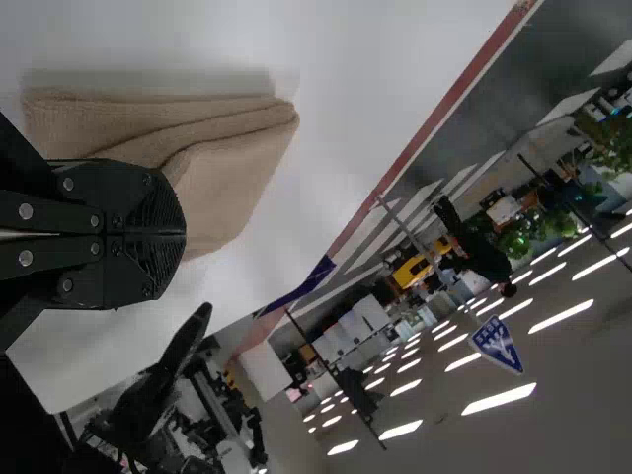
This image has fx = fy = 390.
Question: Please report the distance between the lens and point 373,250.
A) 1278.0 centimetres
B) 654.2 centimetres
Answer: B

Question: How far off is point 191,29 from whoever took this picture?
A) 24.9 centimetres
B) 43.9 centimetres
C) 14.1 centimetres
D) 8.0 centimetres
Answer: A

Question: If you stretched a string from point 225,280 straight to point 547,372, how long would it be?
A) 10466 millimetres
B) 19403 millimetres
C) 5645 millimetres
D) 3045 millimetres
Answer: C

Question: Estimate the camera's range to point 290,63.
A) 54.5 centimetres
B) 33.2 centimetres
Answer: B

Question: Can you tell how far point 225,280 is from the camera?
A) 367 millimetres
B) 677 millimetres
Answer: B

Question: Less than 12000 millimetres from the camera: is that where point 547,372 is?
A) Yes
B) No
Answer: A

